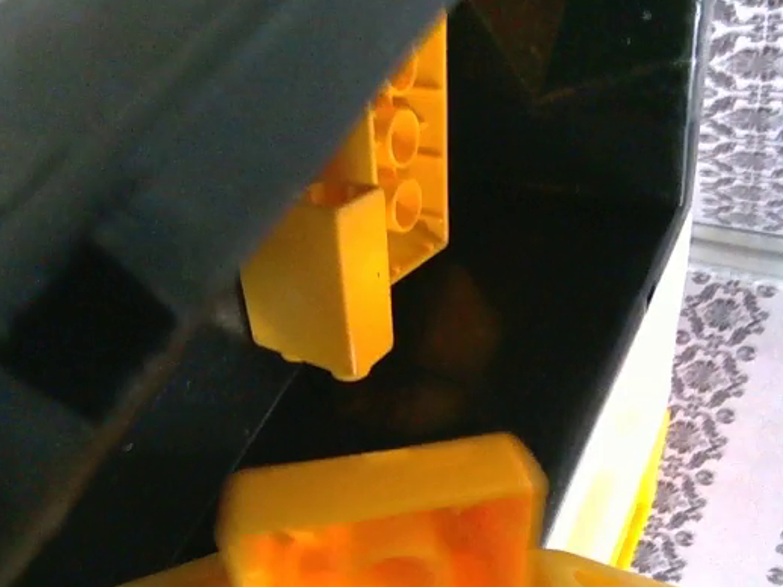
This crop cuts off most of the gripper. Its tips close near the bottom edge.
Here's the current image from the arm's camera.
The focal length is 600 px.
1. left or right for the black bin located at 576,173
right
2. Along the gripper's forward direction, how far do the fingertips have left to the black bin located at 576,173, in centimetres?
9.3
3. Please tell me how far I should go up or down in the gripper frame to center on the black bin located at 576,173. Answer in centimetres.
up by 4.7
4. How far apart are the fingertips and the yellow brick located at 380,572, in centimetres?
1.4
